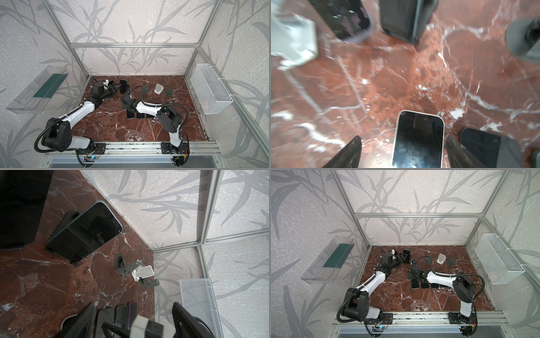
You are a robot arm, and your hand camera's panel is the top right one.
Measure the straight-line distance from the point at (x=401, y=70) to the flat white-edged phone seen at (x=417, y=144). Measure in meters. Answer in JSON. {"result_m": 0.121}
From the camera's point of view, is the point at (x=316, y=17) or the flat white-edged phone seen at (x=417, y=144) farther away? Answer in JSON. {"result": "point at (x=316, y=17)"}
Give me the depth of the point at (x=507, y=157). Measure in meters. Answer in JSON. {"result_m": 0.133}
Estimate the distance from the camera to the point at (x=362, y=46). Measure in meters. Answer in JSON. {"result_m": 0.217}
